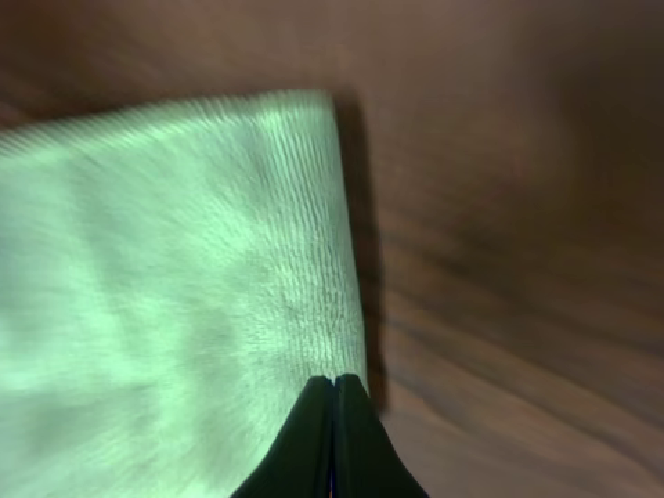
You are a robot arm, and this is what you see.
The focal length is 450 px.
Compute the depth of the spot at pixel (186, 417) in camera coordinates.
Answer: The camera is 7.1 inches from the spot at pixel (186, 417).
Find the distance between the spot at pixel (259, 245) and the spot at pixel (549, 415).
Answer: Straight line: 5.1 inches.
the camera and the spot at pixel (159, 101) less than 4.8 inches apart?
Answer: No.
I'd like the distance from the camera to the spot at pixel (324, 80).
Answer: Maybe 7.3 inches.
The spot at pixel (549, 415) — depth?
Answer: Approximately 6.8 inches.
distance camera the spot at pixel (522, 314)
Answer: Its depth is about 6.9 inches.
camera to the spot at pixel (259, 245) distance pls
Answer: Its depth is about 7.0 inches.
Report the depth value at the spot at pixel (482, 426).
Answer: It's roughly 6.8 inches from the lens.
